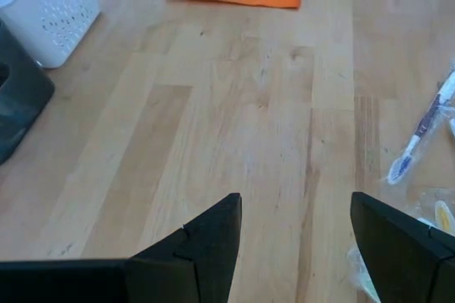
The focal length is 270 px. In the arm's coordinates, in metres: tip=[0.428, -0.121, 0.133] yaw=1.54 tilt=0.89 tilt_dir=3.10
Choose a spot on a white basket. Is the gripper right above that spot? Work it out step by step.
White basket: at (49, 23)
Spot straight below the gripper: (280, 261)
Offset right in the picture ≈ -0.262 m
Offset up in the picture ≈ 0.247 m
Picture right, in the arm's axes = (cos(yaw), sin(yaw)) = (cos(1.54), sin(1.54)) = (0.031, 1.000)
Picture up, in the arm's axes = (-sin(yaw), cos(yaw)) = (-1.000, 0.031)
Move = offset right · picture right + offset up · picture up = -0.262 · (0.031, 1.000) + 0.247 · (-1.000, 0.031) = (-0.255, -0.254) m
New position = tip + move = (0.428, -0.121) + (-0.255, -0.254) = (0.173, -0.375) m
Distance to move = √((-0.255)² + (-0.254)²) = 0.360 m
Lined up (within 0.02 m)? 0.360 ≥ 0.02, so no
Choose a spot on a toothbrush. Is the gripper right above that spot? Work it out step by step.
Toothbrush: at (446, 93)
Spot straight below the gripper: (280, 261)
Offset right in the picture ≈ 0.183 m
Offset up in the picture ≈ 0.169 m
Picture right, in the arm's axes = (cos(yaw), sin(yaw)) = (cos(1.54), sin(1.54)) = (0.031, 1.000)
Picture up, in the arm's axes = (-sin(yaw), cos(yaw)) = (-1.000, 0.031)
Move = offset right · picture right + offset up · picture up = 0.183 · (0.031, 1.000) + 0.169 · (-1.000, 0.031) = (-0.163, 0.188) m
New position = tip + move = (0.428, -0.121) + (-0.163, 0.188) = (0.265, 0.067) m
Distance to move = √((-0.163)² + 0.188²) = 0.249 m
Lined up (within 0.02 m)? 0.249 ≥ 0.02, so no
